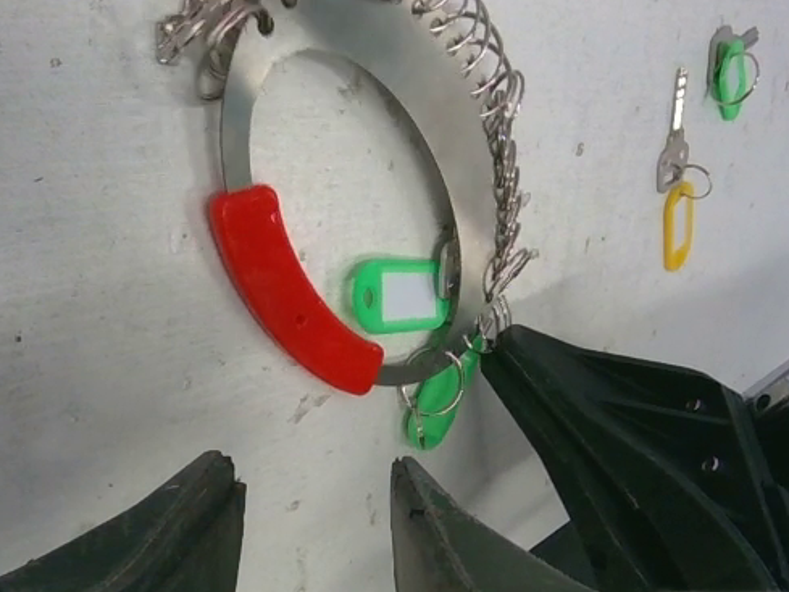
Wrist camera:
left or right to line up w/ the yellow key at <678, 226>?
[A] right
[B] left
[A] right
Tell me the gap between the fingertips and the red segment at <286, 291>.
[A] 11.7 cm
[B] 5.3 cm
[C] 2.4 cm
[B] 5.3 cm
From the tips of the fingers, how far forward along the approach axis is the yellow key at <678, 226>?
[A] 20.5 cm
[B] 29.4 cm
[A] 20.5 cm
